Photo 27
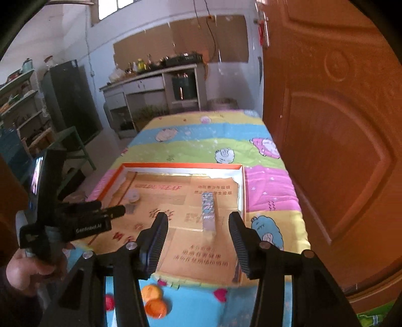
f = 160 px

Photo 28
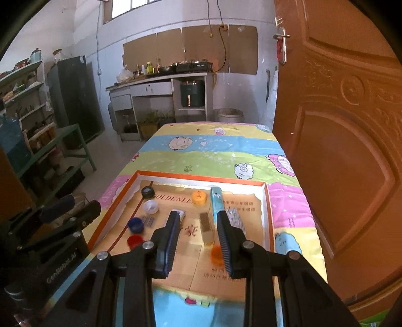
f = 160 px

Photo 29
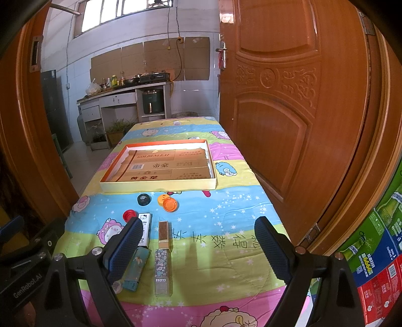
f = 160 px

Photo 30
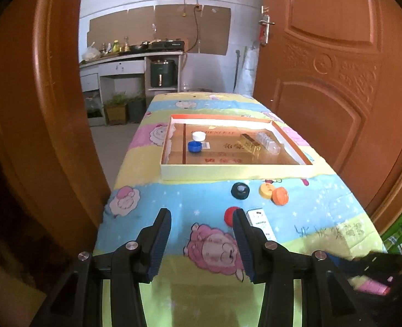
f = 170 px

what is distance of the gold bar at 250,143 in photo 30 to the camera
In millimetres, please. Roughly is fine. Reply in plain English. Somewhere near 378 mm.
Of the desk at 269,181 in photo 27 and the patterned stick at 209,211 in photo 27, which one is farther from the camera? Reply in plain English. The farther one is the desk.
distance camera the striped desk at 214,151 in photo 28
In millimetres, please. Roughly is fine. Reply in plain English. The depth is 472 mm.
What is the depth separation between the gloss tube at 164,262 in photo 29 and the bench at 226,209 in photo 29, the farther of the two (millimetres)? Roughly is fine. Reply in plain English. 114 mm.
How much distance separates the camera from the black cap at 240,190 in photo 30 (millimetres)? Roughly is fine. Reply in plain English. That's 263 mm.
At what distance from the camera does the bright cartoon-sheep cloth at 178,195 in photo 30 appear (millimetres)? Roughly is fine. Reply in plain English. Estimated at 262 mm.
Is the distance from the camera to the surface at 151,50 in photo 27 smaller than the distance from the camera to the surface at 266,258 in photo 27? no
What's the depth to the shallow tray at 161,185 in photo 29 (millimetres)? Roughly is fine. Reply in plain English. It's about 354 mm away.
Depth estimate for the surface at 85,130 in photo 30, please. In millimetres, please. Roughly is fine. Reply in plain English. 187 mm.
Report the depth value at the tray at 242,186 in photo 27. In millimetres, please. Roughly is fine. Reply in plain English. I'd say 284 mm.
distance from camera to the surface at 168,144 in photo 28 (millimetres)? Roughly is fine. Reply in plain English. I'd estimate 537 mm.
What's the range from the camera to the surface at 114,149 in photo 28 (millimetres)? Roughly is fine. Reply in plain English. Looks like 1721 mm.
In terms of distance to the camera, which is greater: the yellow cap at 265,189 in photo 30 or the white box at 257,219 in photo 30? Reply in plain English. The yellow cap is farther.
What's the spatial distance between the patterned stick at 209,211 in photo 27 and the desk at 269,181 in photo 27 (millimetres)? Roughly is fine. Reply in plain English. Estimated: 154 mm.
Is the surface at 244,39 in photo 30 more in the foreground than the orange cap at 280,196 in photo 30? no
